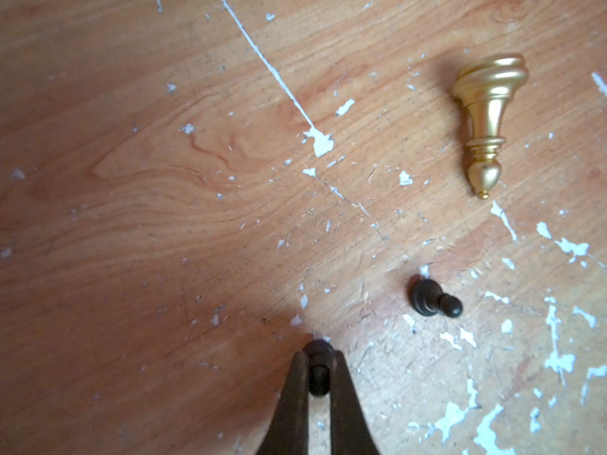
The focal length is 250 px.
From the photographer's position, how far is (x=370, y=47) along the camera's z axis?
12.2 cm

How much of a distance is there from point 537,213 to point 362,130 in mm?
101

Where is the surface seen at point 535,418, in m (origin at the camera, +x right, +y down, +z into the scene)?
(0.113, 0.087, 0.119)

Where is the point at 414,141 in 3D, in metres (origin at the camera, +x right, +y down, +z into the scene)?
(0.055, -0.040, 0.121)

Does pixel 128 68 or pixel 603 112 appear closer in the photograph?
pixel 128 68

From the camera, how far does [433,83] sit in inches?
4.89

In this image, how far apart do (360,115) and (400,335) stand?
0.322 feet

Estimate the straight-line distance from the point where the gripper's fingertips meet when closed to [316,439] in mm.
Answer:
38

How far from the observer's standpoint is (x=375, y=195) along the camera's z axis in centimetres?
11.8

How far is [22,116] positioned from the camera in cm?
10.6

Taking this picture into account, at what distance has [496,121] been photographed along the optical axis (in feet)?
0.36

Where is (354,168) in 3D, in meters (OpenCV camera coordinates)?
(0.024, -0.026, 0.118)

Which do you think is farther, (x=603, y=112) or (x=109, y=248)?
(x=603, y=112)

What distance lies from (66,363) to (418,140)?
17.1 cm

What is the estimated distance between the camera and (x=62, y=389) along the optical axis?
10.2 cm

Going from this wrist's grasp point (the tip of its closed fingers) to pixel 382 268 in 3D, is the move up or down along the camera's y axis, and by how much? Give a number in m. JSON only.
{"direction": "up", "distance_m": 0.030}

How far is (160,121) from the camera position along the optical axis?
111 mm

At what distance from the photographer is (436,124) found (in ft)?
0.40

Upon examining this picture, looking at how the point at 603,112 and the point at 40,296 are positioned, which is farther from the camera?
the point at 603,112

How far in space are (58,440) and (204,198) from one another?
0.10 meters

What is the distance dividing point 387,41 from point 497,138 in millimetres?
68

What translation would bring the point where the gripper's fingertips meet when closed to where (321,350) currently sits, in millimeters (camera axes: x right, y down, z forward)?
(2, 0, 11)

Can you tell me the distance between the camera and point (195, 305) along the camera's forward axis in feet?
0.35

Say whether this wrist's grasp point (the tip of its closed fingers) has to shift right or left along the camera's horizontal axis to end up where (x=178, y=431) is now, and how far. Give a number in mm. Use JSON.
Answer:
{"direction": "left", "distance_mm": 54}

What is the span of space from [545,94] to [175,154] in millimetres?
192
